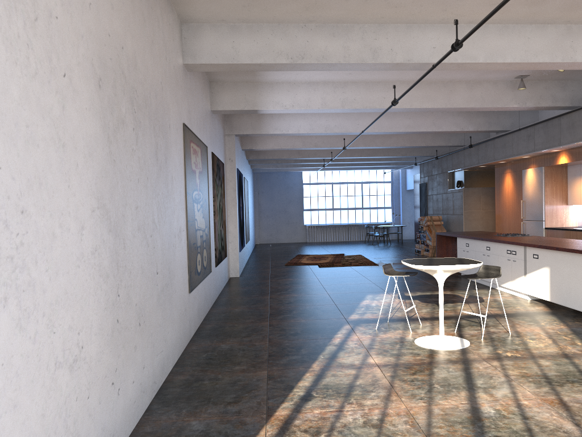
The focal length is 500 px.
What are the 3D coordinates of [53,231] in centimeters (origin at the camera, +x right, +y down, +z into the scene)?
(-126, 1, 244)

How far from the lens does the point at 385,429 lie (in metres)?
3.59

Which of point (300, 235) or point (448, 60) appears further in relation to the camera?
point (300, 235)

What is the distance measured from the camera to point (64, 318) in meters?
2.54

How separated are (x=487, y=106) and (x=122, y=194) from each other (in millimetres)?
7980

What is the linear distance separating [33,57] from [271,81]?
7271 mm

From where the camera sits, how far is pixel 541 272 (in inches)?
307

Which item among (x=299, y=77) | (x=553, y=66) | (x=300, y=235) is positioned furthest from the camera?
(x=300, y=235)

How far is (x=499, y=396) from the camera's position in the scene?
4150mm

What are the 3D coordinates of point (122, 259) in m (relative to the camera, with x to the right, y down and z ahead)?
(-1.34, 0.21, 3.55)

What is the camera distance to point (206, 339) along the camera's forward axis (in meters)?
6.30

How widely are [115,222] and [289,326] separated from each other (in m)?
3.84

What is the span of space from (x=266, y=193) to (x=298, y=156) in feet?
24.8

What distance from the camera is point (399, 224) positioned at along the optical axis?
84.9 ft

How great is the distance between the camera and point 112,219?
11.0ft

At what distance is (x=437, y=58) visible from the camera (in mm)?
6610

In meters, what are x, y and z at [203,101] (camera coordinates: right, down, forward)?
(-1.79, -2.10, 8.27)

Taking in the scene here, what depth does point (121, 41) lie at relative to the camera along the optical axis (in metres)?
3.68

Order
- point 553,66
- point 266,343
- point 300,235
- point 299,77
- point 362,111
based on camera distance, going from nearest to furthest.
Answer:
point 266,343 < point 553,66 < point 299,77 < point 362,111 < point 300,235

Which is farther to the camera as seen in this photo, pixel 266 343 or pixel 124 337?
pixel 266 343

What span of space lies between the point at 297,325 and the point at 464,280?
5.17 meters

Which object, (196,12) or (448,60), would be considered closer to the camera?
(196,12)

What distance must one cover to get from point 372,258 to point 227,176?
6092mm
